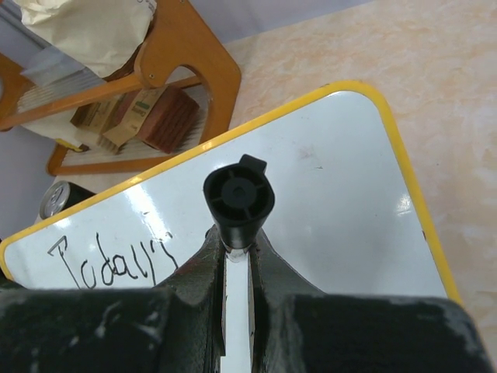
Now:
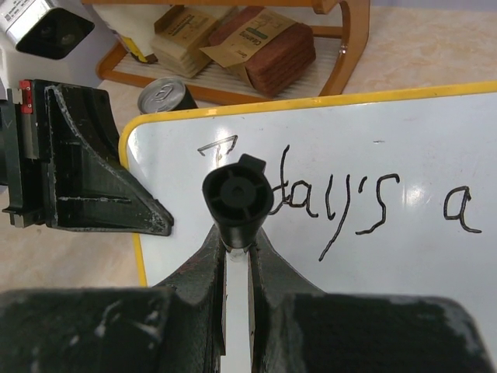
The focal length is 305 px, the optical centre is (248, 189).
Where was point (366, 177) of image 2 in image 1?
[151, 241]
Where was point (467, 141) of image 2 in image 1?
[195, 196]
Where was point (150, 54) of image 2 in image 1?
[80, 144]
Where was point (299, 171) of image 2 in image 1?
[111, 249]
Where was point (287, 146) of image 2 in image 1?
[96, 234]
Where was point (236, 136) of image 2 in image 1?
[64, 236]
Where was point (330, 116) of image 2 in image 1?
[110, 205]
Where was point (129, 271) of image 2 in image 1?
hidden
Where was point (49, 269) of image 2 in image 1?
hidden
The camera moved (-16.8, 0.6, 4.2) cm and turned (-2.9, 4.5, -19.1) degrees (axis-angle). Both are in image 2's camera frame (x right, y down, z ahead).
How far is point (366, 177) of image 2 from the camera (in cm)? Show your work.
Same point in image 1: (151, 241)
Lens distortion: small
With the camera's turn undone = (151, 241) rotated by (2.9, -4.5, 19.1) degrees = (115, 187)
Shift in x = 115 - 366 = -251 px
Pixels from centre = 115 - 248 = -133 px
Depth = (focal length * move right - pixels from centre * move ahead) / shift = (305 * (-16.8) - (-133) * 4.2) / (-251) = (-5124 - (-558.6)) / (-251) = -4565.4 / (-251) = 18.2 cm
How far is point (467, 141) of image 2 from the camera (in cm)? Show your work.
Same point in image 1: (195, 196)
Lens distortion: small
With the camera's turn undone = (195, 196) rotated by (2.9, -4.5, 19.1) degrees = (173, 159)
Shift in x = 173 - 467 = -294 px
Pixels from centre = 173 - 248 = -75 px
Depth = (focal length * move right - pixels from centre * move ahead) / shift = (305 * (-16.8) - (-75) * 4.2) / (-294) = (-5124 - (-315)) / (-294) = -4809 / (-294) = 16.4 cm
